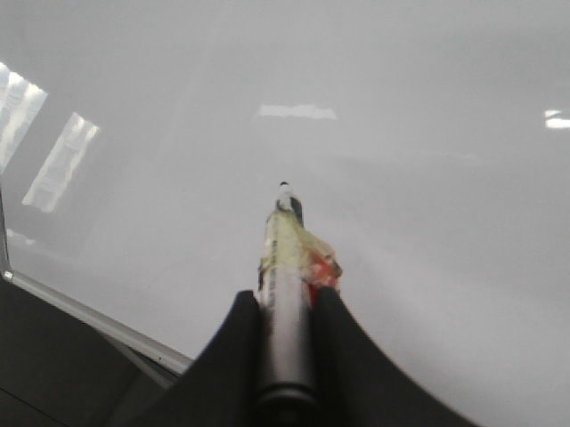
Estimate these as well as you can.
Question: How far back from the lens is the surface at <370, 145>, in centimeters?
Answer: 25.9cm

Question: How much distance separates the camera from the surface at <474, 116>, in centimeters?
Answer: 22.4cm

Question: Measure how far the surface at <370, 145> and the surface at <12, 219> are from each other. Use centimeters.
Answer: 48.0cm

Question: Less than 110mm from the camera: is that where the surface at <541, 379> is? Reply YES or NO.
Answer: NO

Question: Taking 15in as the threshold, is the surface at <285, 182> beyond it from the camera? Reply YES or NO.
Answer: NO

